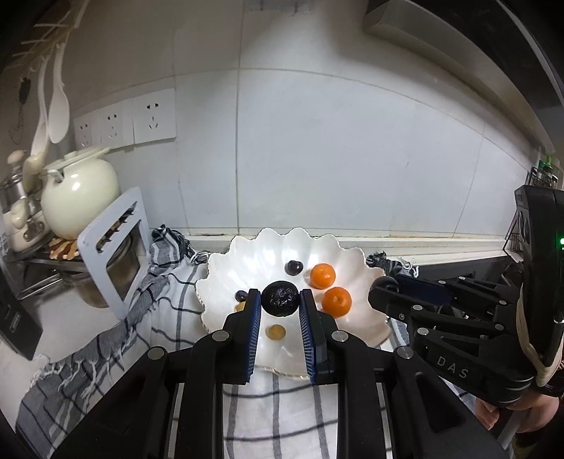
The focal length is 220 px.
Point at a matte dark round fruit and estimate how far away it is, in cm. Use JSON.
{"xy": [281, 295], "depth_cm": 11.9}
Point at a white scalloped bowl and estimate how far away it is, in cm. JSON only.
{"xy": [251, 263], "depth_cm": 37.2}
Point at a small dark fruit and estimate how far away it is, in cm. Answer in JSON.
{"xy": [294, 267], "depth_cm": 38.6}
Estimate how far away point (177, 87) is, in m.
0.262
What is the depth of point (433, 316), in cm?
10.1
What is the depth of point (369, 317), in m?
0.287
